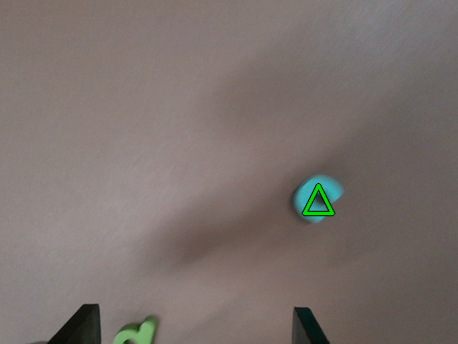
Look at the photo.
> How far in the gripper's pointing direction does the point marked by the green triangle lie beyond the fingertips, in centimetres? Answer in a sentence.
Counting only the direction the gripper points, the point marked by the green triangle is ahead of the jaw tips by 4.0 cm.
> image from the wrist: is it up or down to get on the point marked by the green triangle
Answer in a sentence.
Going by the hand-eye camera, the hand must shift toward the point marked by the green triangle up.
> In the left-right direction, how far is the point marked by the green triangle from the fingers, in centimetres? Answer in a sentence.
For the fingers to line up with the point marked by the green triangle, the hand should shift 7.2 cm right.
